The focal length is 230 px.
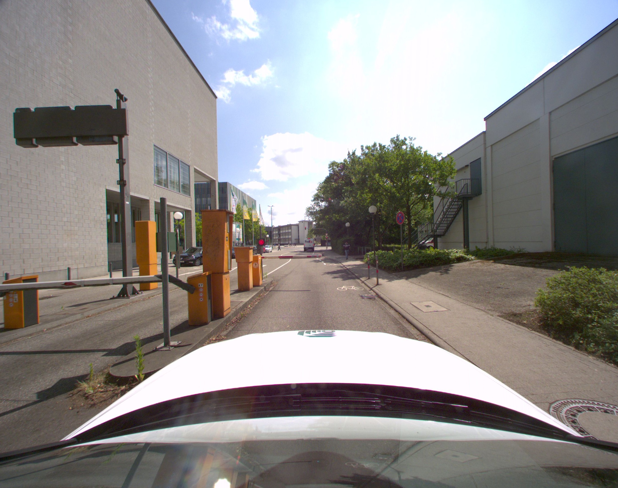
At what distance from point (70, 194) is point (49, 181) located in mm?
884

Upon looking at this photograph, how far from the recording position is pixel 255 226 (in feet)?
203

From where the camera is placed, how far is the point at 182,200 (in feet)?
66.3

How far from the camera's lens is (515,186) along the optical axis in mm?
12224

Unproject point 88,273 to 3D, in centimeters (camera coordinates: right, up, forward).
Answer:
(-1146, -154, 1180)

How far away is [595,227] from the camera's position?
8.79 metres

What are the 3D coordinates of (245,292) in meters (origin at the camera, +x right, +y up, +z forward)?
(-1.96, -1.44, 6.72)

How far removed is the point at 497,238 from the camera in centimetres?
1356

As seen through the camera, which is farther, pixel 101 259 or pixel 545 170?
pixel 101 259

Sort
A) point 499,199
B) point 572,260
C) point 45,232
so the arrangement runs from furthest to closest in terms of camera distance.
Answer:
point 499,199 → point 45,232 → point 572,260

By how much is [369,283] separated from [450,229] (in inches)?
513

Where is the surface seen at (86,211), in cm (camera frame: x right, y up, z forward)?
(-1157, 158, 1177)

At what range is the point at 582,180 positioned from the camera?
360 inches

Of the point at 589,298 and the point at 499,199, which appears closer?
the point at 589,298

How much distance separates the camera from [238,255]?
707 centimetres

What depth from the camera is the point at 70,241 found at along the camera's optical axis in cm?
1096

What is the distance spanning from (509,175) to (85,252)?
22.6 meters

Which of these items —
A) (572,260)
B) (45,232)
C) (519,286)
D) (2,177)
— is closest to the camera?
(519,286)

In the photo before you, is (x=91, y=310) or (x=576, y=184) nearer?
(x=91, y=310)

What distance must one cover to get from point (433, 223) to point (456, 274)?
11147 mm

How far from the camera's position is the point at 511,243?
12635 mm

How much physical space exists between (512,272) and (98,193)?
19.0m

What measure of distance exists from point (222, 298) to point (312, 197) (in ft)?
166
